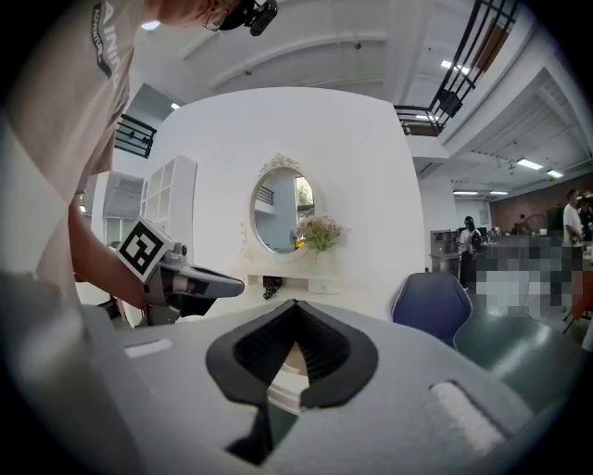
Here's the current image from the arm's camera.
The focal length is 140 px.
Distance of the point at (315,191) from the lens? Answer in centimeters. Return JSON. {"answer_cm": 79.9}
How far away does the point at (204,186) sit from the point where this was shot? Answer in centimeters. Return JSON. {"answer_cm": 118.4}
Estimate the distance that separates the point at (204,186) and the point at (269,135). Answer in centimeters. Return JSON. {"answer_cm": 78.0}
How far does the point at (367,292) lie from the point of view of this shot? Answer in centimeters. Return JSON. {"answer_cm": 73.1}
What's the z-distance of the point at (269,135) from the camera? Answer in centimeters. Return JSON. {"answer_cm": 94.4}
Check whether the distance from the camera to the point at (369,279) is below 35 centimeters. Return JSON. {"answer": false}
